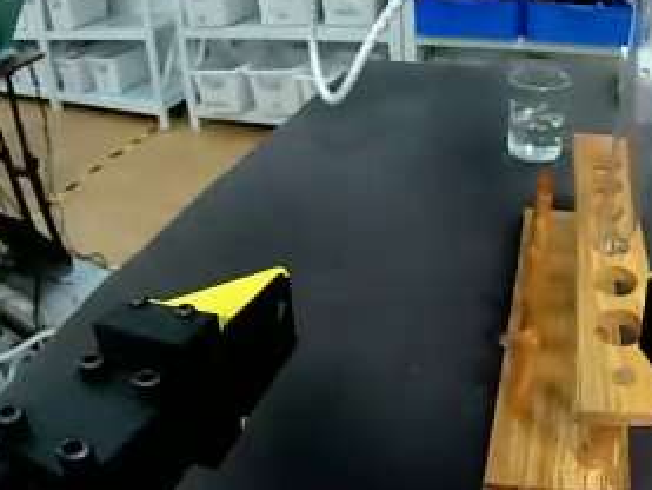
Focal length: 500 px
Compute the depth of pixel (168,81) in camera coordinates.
~2.69m
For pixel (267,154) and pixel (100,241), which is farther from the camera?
pixel (100,241)
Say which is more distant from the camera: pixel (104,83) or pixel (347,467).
pixel (104,83)
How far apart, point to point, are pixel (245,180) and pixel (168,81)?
~2.49m
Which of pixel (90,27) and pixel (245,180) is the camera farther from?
pixel (90,27)
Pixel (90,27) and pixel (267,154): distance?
~2.87m
